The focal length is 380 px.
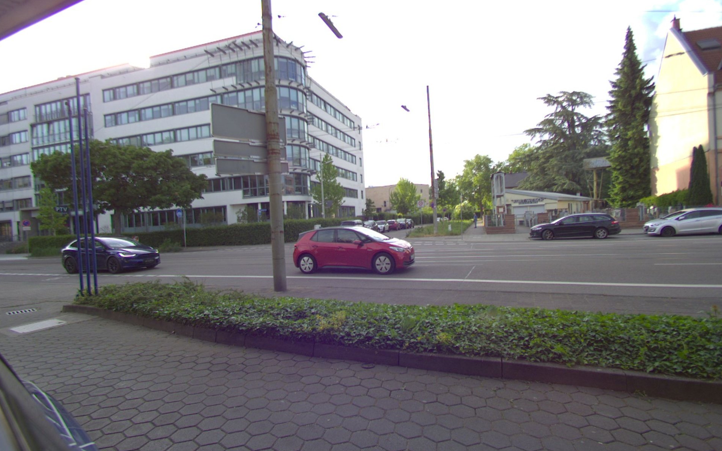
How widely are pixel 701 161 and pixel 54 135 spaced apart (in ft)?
227

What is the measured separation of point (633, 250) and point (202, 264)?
61.5 feet

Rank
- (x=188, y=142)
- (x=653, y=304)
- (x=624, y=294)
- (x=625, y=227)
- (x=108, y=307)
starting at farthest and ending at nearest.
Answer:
(x=188, y=142) → (x=625, y=227) → (x=624, y=294) → (x=108, y=307) → (x=653, y=304)

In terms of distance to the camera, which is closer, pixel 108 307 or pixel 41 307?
pixel 108 307

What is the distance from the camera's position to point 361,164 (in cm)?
7382

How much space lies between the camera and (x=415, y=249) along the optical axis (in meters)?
20.9

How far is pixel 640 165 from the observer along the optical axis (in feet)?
126

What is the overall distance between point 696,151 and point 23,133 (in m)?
75.8

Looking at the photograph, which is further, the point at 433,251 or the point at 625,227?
the point at 625,227

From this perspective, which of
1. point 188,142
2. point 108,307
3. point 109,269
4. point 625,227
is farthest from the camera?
point 188,142

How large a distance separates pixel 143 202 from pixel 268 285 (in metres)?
24.7

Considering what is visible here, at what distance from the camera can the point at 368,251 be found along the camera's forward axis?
12.0 m

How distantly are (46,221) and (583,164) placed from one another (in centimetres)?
7986

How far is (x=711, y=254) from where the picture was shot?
1216 centimetres

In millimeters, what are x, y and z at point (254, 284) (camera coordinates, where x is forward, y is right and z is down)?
(11636, -3313, 1772)

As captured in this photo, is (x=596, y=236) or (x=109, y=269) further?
(x=596, y=236)

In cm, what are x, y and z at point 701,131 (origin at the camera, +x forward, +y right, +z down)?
(2795, 2482, -667)

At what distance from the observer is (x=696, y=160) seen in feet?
88.2

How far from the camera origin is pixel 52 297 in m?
10.7

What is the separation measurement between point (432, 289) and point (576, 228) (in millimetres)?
17390

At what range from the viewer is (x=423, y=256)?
16.5 m

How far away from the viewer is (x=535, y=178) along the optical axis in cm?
7479

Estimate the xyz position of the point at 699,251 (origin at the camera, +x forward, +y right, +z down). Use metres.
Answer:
(13.16, 11.64, 0.87)
